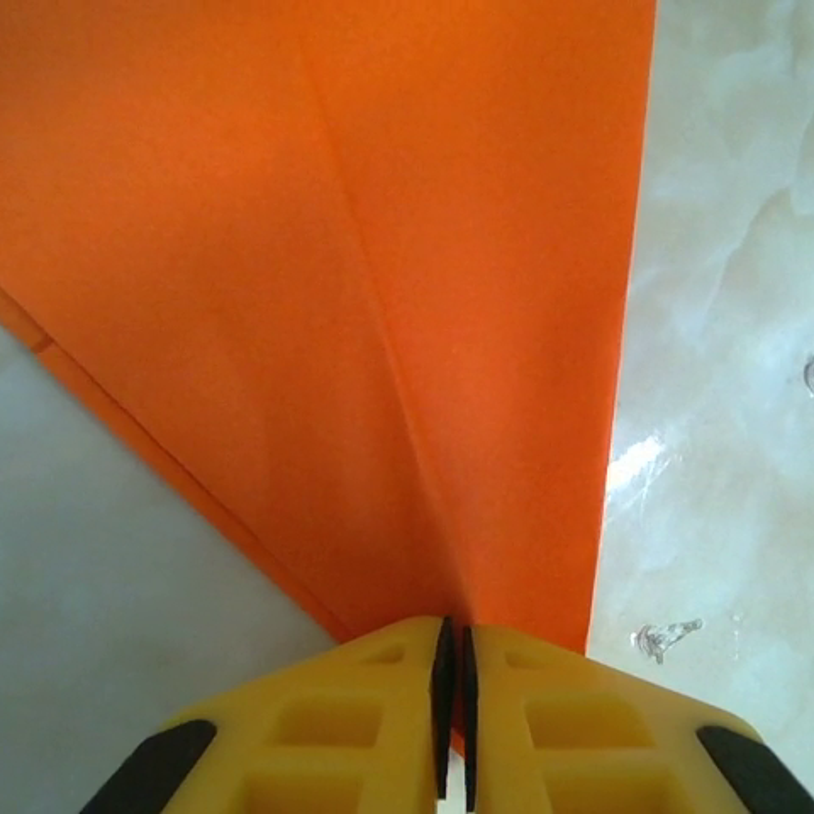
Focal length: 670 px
Give me the range from the camera to the paper seen at <380, 290>. Answer in millimetres. Number only.

86

How far apart sideways are the gripper tips and the paper seen at <380, 290>, and in what direction, in millimetres? Number only. Positive means right.

-10

The paper seen at <380, 290>: does the gripper go up or down in its camera picture to point straight at it?

up

